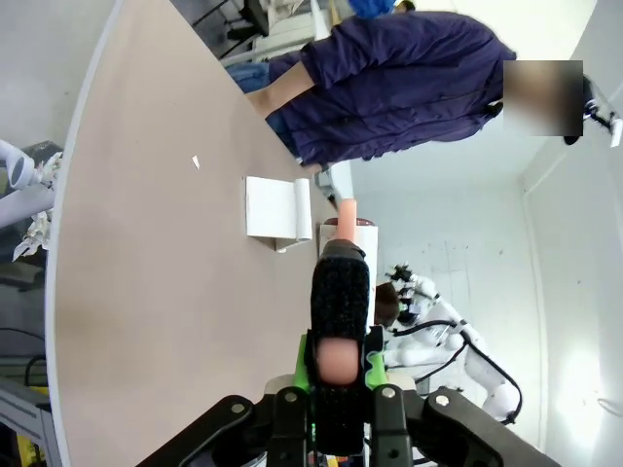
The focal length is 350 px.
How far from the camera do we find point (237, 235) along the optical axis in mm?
528

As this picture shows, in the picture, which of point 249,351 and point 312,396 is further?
point 249,351

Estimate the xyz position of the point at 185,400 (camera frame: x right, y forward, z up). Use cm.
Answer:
(-13.7, 34.4, -17.7)

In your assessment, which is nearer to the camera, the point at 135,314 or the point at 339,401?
the point at 339,401

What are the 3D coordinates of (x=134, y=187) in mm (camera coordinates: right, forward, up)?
(-174, 317, 51)

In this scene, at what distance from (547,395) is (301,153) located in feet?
12.67

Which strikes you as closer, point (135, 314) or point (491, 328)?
point (135, 314)

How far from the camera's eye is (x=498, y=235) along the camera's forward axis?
3.72 metres

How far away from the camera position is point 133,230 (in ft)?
1.02

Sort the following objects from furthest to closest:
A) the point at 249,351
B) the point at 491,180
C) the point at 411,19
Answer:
the point at 491,180 > the point at 411,19 > the point at 249,351

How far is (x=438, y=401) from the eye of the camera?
9.2 centimetres

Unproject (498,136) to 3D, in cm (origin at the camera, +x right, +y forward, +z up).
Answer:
(182.9, 300.6, 99.6)

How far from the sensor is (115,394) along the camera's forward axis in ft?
0.82

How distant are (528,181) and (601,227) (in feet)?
5.12

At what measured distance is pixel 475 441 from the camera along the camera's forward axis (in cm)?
7.6

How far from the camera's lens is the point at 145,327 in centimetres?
30.6

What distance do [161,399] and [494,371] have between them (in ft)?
3.54

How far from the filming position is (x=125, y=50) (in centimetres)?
30.1

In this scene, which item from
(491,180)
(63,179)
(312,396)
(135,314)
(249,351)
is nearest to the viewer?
(312,396)

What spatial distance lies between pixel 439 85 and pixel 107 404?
860mm

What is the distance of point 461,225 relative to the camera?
3.90 m

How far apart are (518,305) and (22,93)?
440.0 cm

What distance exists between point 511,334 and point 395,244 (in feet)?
5.71
